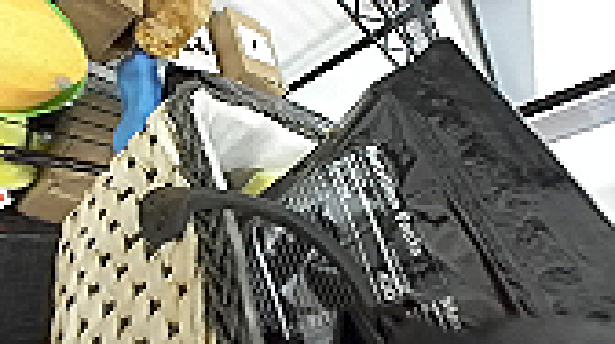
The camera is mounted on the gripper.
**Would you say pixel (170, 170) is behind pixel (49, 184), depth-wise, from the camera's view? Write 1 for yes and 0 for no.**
0

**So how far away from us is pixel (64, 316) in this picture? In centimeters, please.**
23.2 cm

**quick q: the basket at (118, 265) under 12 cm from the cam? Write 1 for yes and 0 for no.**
0

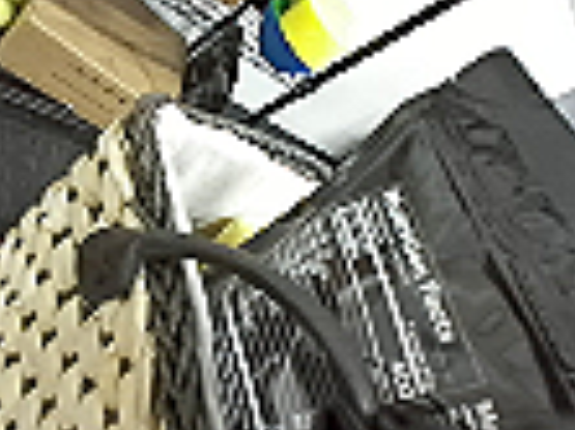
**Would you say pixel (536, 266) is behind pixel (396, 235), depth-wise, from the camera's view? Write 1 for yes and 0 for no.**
0

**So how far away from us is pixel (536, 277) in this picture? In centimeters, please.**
16.9 cm

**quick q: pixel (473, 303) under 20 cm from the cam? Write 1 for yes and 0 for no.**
1

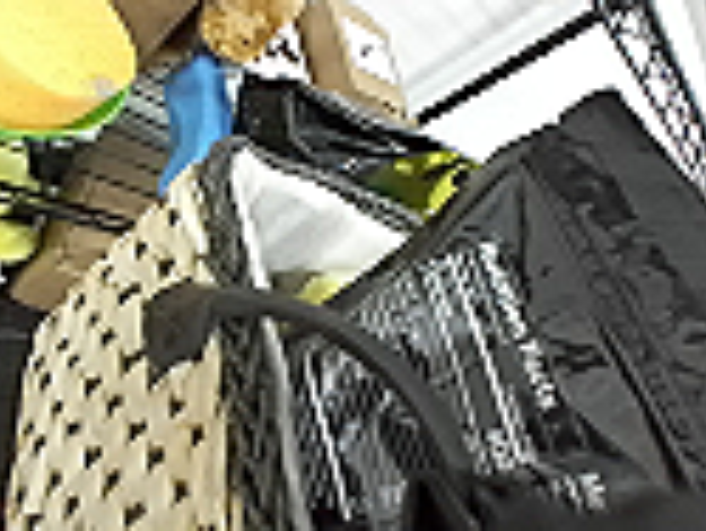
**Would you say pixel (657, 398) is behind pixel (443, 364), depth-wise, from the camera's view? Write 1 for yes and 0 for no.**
0

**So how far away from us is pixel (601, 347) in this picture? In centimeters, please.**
16.9 cm

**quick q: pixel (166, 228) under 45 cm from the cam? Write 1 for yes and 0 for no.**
1

